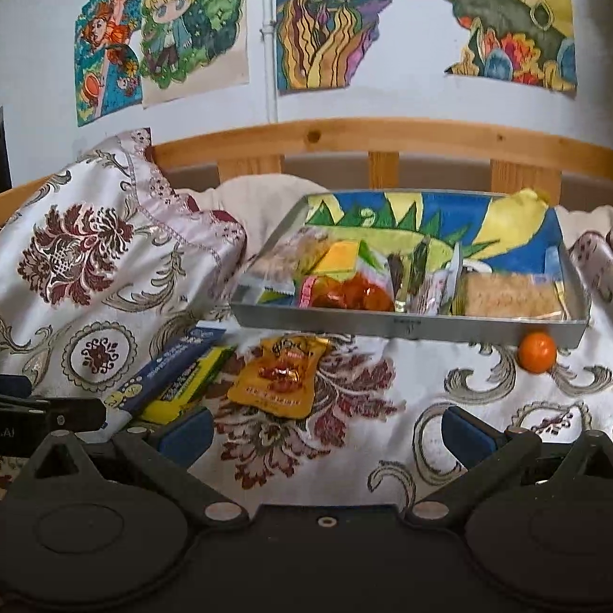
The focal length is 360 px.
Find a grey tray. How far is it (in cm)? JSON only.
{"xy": [508, 332], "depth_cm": 27.6}
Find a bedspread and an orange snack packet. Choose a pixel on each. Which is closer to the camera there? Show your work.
Bedspread: at (369, 441), depth ≈ 22.7 cm
Orange snack packet: at (277, 383), depth ≈ 26.6 cm
Comparison: 22.7 < 26.6
Closer to the camera: bedspread
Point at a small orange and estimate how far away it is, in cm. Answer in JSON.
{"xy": [537, 351], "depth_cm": 25.0}
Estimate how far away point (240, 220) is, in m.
0.487
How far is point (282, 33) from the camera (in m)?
0.458
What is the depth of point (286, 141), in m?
0.508
